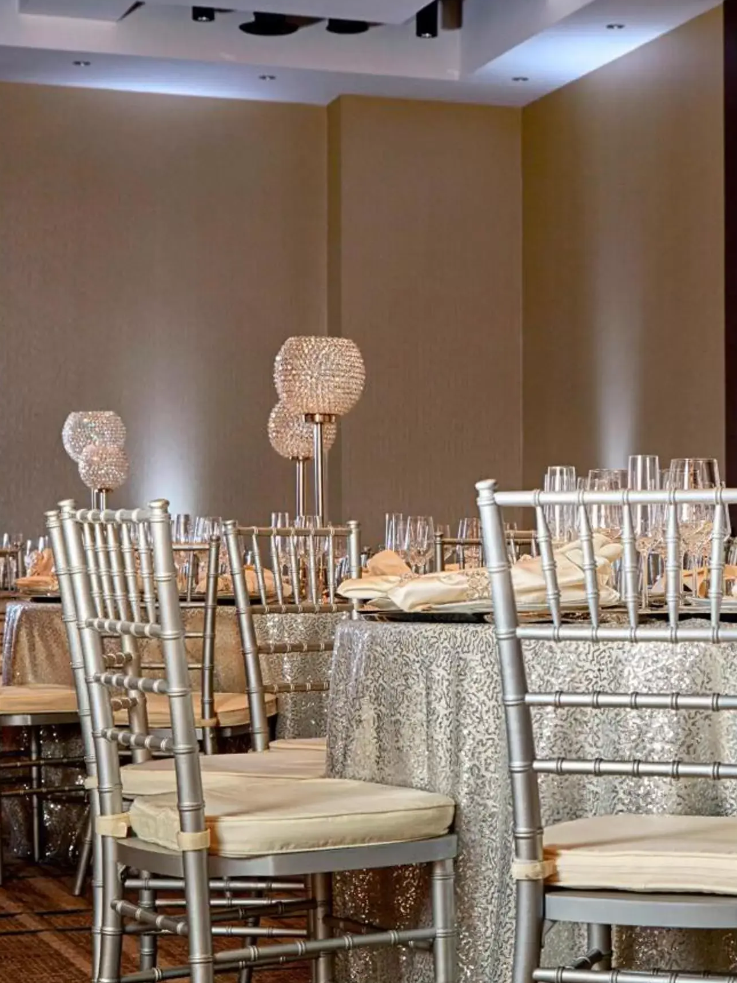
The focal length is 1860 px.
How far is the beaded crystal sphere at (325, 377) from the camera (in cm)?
647.3
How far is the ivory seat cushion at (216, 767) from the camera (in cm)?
306.1
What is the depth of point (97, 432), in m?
8.05
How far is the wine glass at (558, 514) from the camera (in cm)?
272.9
